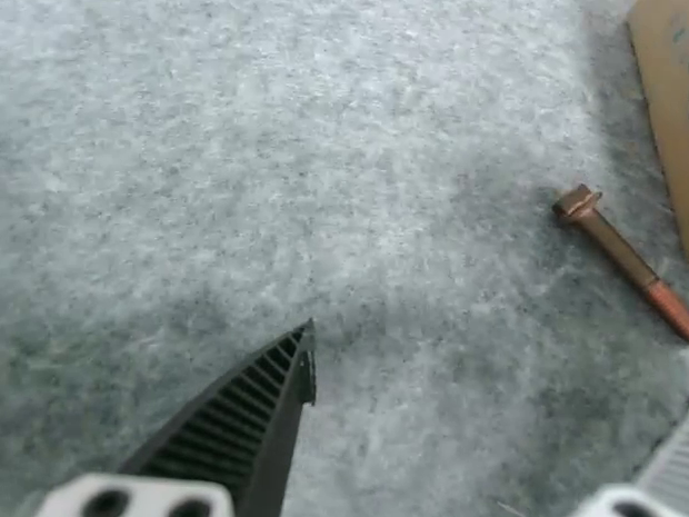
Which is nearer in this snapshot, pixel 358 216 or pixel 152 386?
pixel 152 386

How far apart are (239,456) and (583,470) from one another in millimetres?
130

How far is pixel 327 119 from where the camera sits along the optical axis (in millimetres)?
217

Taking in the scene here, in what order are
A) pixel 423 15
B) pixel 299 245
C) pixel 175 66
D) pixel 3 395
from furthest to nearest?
pixel 423 15 → pixel 175 66 → pixel 299 245 → pixel 3 395

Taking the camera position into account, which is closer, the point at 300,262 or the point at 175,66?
the point at 300,262

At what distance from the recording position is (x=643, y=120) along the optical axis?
0.813 ft

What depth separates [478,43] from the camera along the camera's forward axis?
254 millimetres

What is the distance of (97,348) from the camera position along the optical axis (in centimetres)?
15.8

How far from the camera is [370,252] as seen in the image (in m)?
0.190

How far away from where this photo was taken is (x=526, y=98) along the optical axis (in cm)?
24.2

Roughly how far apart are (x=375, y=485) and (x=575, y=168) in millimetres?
162

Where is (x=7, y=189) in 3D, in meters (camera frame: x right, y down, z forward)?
(-0.119, -0.024, 0.178)

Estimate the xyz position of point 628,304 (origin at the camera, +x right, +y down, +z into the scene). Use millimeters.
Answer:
(112, 18, 198)

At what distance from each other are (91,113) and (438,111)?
14.6 centimetres

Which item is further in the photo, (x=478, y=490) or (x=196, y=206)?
(x=196, y=206)

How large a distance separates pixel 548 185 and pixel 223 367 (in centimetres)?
15.5

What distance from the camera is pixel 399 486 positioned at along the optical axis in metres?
0.155

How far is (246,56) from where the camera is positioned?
0.226 metres

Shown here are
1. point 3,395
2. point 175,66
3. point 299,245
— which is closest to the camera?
point 3,395

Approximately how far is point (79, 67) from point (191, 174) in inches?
2.77

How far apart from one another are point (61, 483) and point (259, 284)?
8.2 cm

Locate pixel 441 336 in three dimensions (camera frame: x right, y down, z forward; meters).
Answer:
(0.035, 0.028, 0.180)

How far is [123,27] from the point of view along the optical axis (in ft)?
0.729
